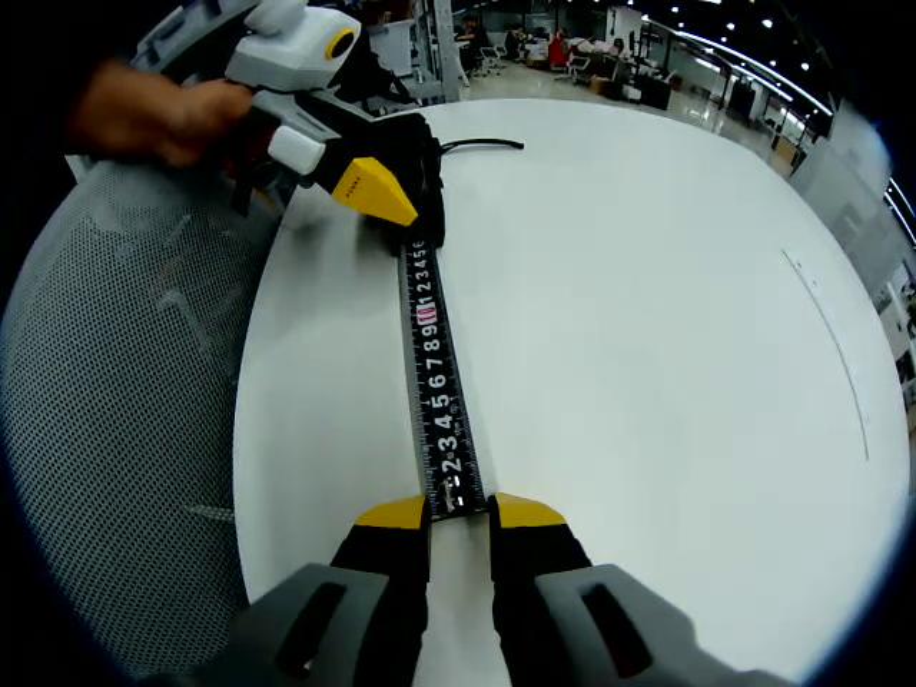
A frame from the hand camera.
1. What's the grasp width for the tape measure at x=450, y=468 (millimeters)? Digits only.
24
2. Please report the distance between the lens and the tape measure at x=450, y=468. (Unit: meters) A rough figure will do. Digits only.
0.12
